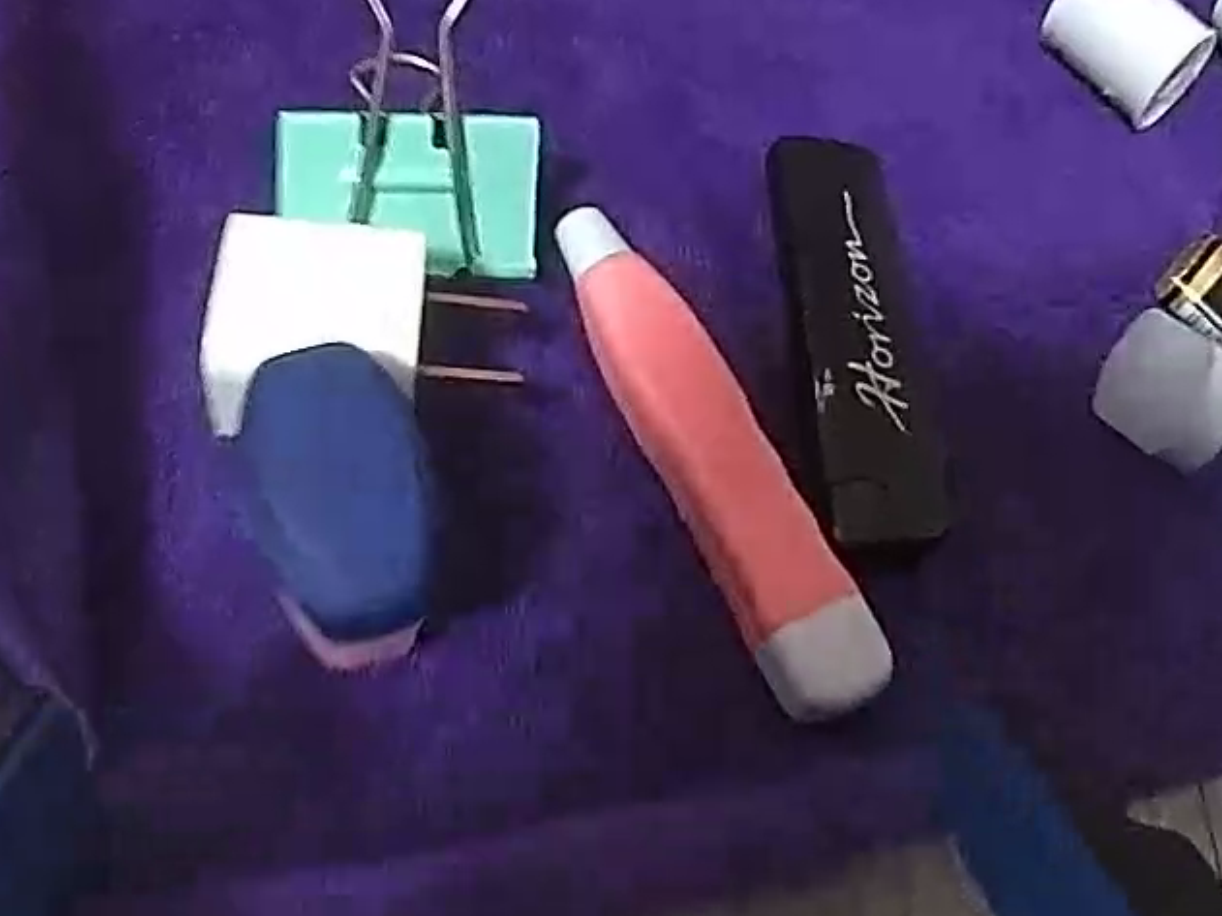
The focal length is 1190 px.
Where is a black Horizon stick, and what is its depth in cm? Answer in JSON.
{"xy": [860, 341], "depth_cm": 18.1}
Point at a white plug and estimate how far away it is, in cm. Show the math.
Position in the image: (306, 303)
Endpoints: (204, 321), (419, 345)
Apparent span = √((419 - 204)² + (345 - 321)²) = 216 px
True span ≈ 2.8 cm
Distance = focal length · true span / apparent span = 1190 · 2.8 / 216 = 15.4 cm
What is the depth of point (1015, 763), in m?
0.096
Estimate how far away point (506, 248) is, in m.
0.187
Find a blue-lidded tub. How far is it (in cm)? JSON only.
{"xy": [337, 494], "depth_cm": 13.3}
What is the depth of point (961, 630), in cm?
16.8
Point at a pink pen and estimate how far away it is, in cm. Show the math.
Position in the image: (715, 456)
Endpoints: (675, 506), (778, 447)
Apparent span = √((778 - 675)² + (506 - 447)²) = 119 px
True span ≈ 1.7 cm
Distance = focal length · true span / apparent span = 1190 · 1.7 / 119 = 17.0 cm
